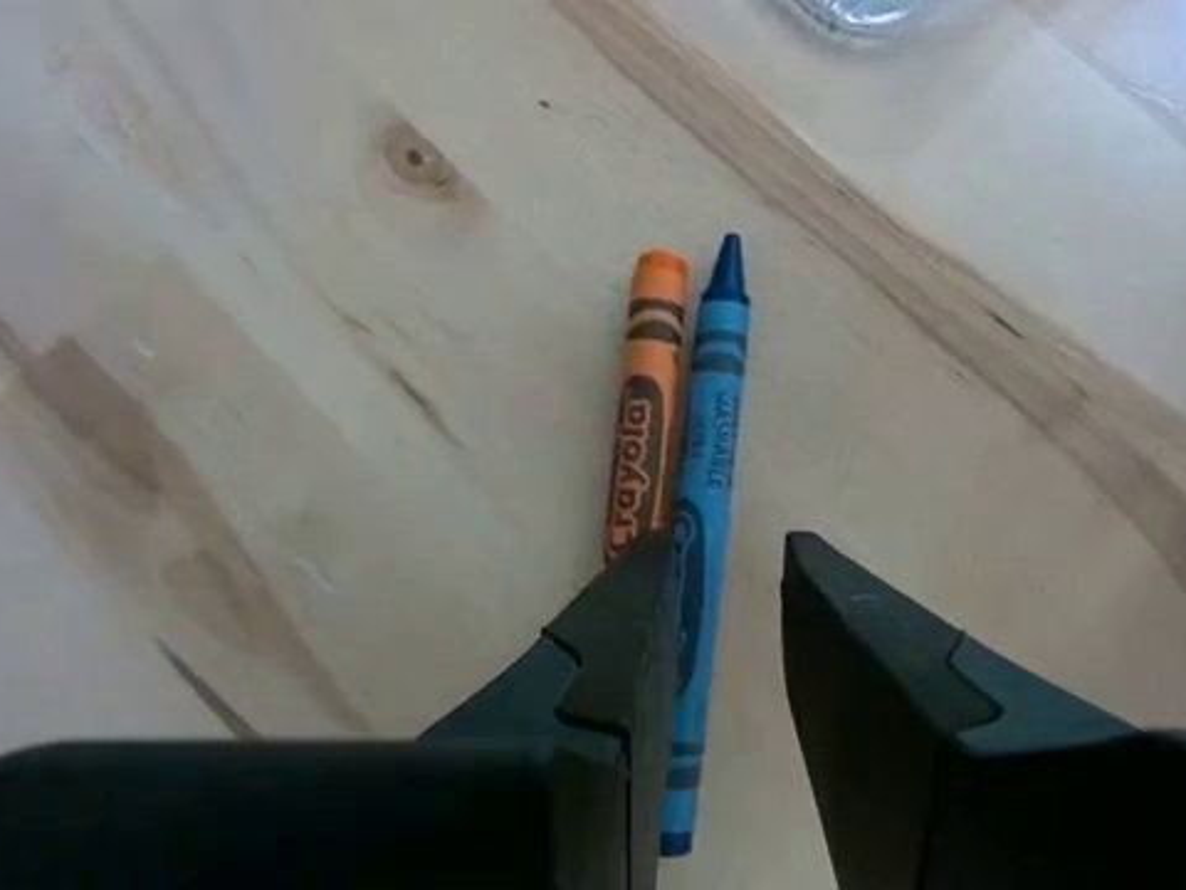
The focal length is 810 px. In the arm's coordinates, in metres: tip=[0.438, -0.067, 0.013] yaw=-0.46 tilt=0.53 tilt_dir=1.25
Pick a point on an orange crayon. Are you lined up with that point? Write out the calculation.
Orange crayon: at (646, 409)
Where the gripper would land: (738, 577)
Offset right in the picture ≈ -0.014 m
Offset up in the picture ≈ 0.026 m
Picture right, in the arm's axes = (cos(yaw), sin(yaw)) = (cos(-0.46), sin(-0.46)) = (0.896, -0.444)
Picture up, in the arm's axes = (-sin(yaw), cos(yaw)) = (0.444, 0.896)
Move = offset right × picture right + offset up × picture up = -0.014 × (0.896, -0.444) + 0.026 × (0.444, 0.896) = (-0.001, 0.030) m
Target = tip + move = (0.438, -0.067) + (-0.001, 0.030) = (0.437, -0.037) m
Length of the move = √((-0.001)² + 0.030²) = 0.030 m
Lined up (within 0.02 m)? 0.030 ≥ 0.02, so no
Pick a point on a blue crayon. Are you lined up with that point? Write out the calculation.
Blue crayon: at (705, 520)
Where the gripper would land: (738, 577)
Offset right in the picture ≈ -0.004 m
Offset up in the picture ≈ 0.009 m
Picture right, in the arm's axes = (cos(yaw), sin(yaw)) = (cos(-0.46), sin(-0.46)) = (0.896, -0.444)
Picture up, in the arm's axes = (-sin(yaw), cos(yaw)) = (0.444, 0.896)
Move = offset right × picture right + offset up × picture up = -0.004 × (0.896, -0.444) + 0.009 × (0.444, 0.896) = (0.000, 0.010) m
Target = tip + move = (0.438, -0.067) + (0.000, 0.010) = (0.438, -0.057) m
Length of the move = √(0.000² + 0.010²) = 0.010 m
Lined up (within 0.02 m)? 0.010 < 0.02, so yes
